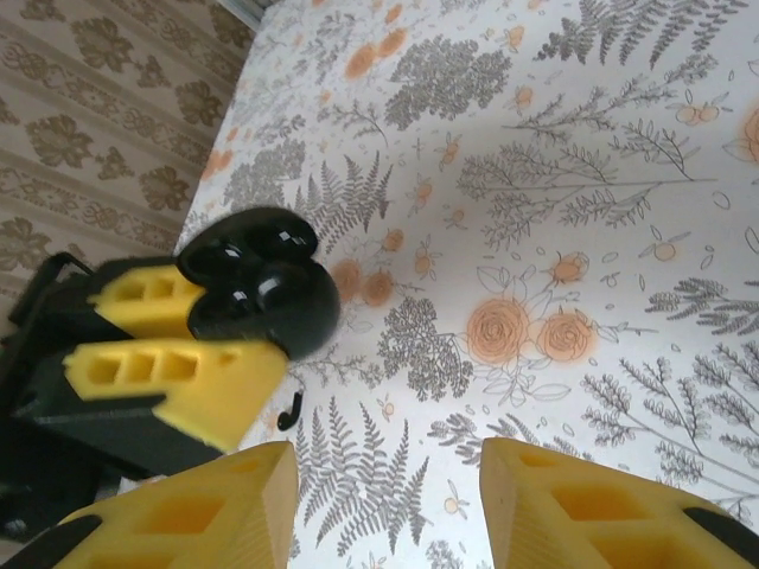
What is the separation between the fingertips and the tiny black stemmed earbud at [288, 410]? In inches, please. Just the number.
11.9
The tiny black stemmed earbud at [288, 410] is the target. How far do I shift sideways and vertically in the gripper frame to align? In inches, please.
left 3.0, down 7.2
